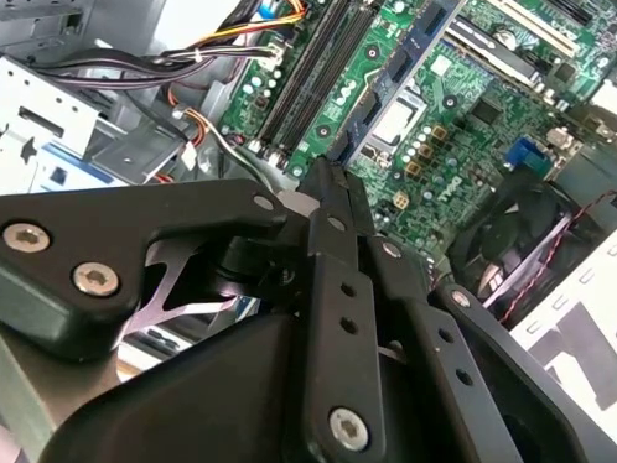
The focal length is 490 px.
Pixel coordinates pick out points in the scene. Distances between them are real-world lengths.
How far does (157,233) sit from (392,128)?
1.128 ft

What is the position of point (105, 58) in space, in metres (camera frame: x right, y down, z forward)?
(-0.129, -0.110, 0.305)

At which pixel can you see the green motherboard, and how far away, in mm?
(459,90), 396 mm

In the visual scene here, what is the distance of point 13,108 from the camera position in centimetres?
27.8

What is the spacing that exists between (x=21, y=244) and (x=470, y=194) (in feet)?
1.343

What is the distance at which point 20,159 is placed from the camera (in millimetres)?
292

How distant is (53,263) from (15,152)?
0.875 feet

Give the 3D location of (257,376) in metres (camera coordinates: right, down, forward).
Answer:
(-0.008, 0.022, 0.074)

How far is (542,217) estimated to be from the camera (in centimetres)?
30.9

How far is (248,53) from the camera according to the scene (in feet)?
1.159

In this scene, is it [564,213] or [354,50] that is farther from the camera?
[354,50]

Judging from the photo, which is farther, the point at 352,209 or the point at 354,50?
the point at 354,50

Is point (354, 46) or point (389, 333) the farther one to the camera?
point (354, 46)

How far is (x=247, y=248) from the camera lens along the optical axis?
0.353 feet

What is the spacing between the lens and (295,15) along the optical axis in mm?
348

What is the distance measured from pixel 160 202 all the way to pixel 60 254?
2.6 centimetres

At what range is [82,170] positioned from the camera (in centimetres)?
28.4

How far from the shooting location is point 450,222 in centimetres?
44.7
